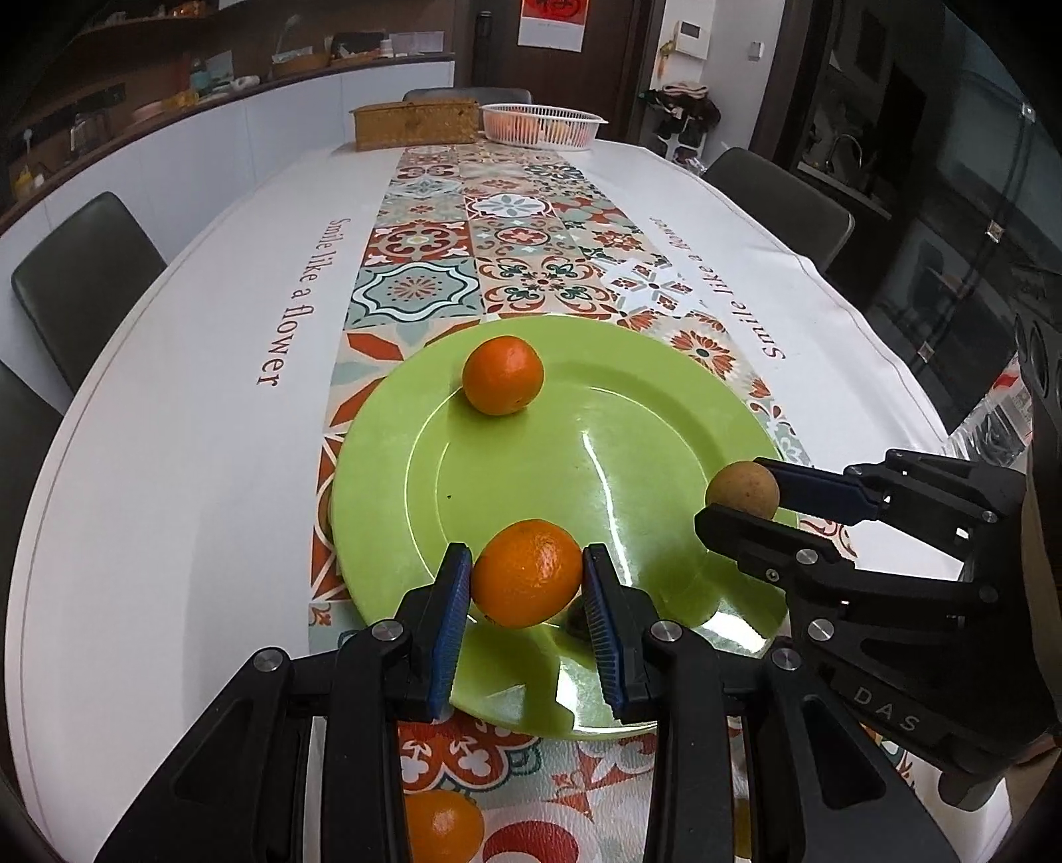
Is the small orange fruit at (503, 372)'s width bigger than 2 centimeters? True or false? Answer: true
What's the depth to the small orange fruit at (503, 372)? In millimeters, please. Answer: Its depth is about 185 millimeters.
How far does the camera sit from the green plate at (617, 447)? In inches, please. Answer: I'd say 8.1 inches.
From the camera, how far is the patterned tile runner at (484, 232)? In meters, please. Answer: It's 0.361 meters away.
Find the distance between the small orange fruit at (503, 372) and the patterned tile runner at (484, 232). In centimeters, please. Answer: Around 25.4 centimeters.
